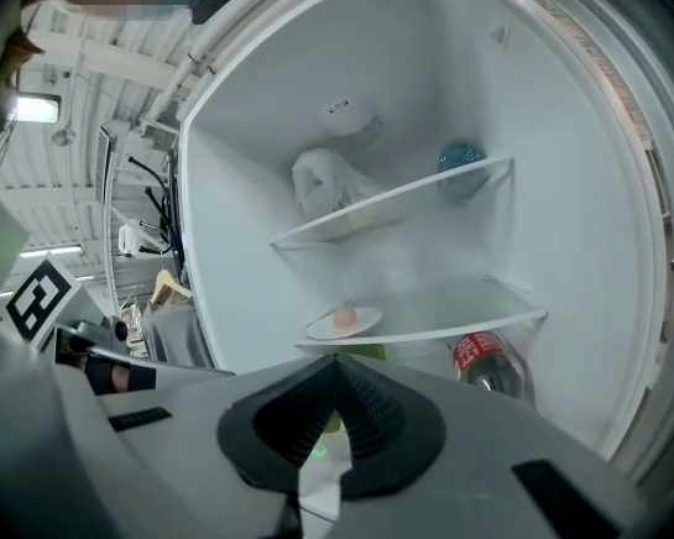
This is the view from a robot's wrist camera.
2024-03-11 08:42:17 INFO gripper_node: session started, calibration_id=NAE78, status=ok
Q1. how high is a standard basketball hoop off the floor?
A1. a standard basketball hoop is 10 feet, or about 3.05 metres, off the floor.

Q2. From the camera, how far is the plate located at (x=364, y=320), in millimeters? A rough figure will do.
A2. That's 345 millimeters.

Q3. Please compare pixel (x=294, y=391) and pixel (x=329, y=324) and say which is nearer to the camera.
A3. Going with pixel (x=294, y=391).

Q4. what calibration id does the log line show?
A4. the calibration id is NAE78.

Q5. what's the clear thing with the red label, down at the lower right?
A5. it's a plastic drink bottle lying on its side.

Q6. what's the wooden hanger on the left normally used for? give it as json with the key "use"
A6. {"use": "hanging up clothes"}

Q7. closer one? the white bag located at (x=324, y=178) / pixel (x=345, y=294)
A7. Pretty sure it's the white bag located at (x=324, y=178).

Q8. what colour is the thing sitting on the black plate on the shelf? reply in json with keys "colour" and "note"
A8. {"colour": "light orange", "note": "the plate is white, not black"}

Q9. Please estimate how far pixel (x=361, y=304) lies from the plate located at (x=364, y=320). I need it in millimeters. A rough figure will do.
A9. Roughly 220 millimeters.

